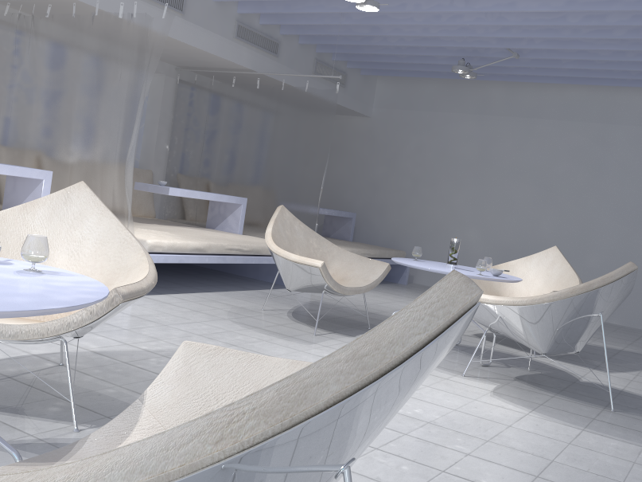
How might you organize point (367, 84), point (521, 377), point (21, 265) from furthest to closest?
point (367, 84), point (521, 377), point (21, 265)

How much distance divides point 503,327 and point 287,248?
1.68m

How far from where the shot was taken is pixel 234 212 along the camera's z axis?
6853 mm

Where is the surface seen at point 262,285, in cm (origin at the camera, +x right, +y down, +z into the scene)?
(-53, 40, 636)

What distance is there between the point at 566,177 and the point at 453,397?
519 cm

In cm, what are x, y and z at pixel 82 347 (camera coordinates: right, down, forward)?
(-109, 49, 325)

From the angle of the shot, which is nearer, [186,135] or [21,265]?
[21,265]

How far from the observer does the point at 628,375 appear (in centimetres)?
457

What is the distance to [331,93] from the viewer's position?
21.2ft

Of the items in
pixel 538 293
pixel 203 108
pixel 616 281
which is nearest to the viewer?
pixel 616 281

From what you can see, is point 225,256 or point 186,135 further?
point 186,135

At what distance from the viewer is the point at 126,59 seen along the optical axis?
4702 millimetres

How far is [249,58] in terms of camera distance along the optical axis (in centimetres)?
689

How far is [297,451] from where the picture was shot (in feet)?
2.58

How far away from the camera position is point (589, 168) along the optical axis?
25.3 ft

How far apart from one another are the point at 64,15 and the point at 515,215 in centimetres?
527

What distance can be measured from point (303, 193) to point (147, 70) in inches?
91.7

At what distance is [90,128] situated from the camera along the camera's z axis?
487cm

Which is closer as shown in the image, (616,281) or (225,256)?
(616,281)

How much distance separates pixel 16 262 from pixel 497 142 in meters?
7.06

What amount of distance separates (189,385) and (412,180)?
24.7 feet

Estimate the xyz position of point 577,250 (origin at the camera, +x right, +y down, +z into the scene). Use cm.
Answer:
(285, 11, 773)

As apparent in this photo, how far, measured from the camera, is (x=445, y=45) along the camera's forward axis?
666 cm
